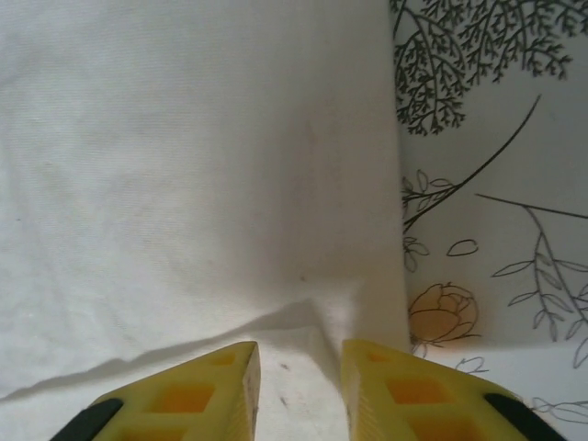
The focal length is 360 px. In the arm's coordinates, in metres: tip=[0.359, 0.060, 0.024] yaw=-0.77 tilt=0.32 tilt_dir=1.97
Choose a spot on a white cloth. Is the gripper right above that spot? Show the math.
White cloth: at (198, 149)
Spot straight below the gripper: (313, 328)
Gap right in the picture: about -0.031 m
Gap up in the picture: about 0.052 m
Picture right, in the arm's axes = (cos(yaw), sin(yaw)) = (cos(-0.77), sin(-0.77)) = (0.718, -0.696)
Picture up, in the arm's axes = (-sin(yaw), cos(yaw)) = (0.696, 0.718)
Move = gap right * picture right + gap up * picture up = -0.031 * (0.718, -0.696) + 0.052 * (0.696, 0.718) = (0.014, 0.059) m
Goal = tip + move = (0.359, 0.060) + (0.014, 0.059) = (0.373, 0.119) m
Length of the move = sqrt(0.014^2 + 0.059^2) = 0.061 m
Lined up (within 0.02 m)? 0.061 >= 0.02, so no
